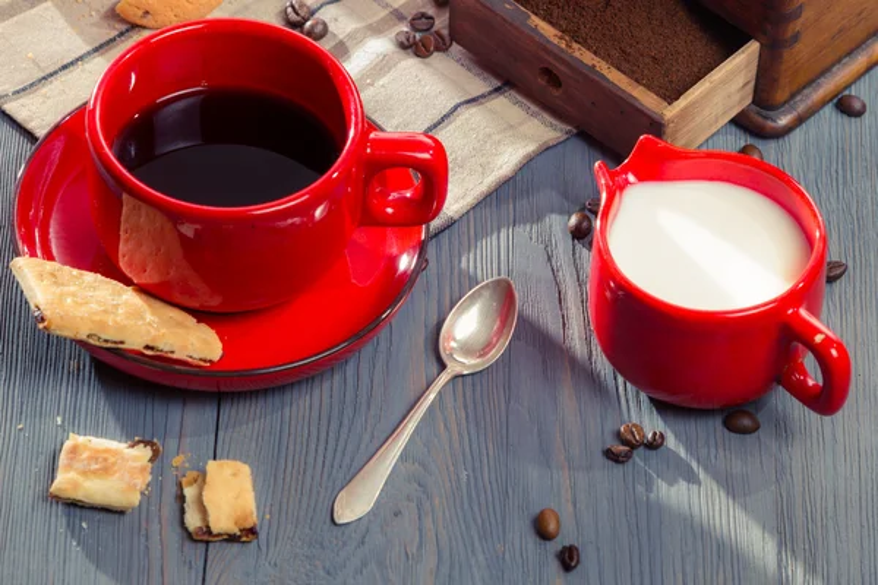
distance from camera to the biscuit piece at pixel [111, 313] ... 63.4 centimetres
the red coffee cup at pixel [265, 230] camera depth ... 62.2 centimetres
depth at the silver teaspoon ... 69.1 centimetres
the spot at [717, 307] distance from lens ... 64.0 centimetres
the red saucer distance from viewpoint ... 66.3 centimetres
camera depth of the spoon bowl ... 69.7 centimetres
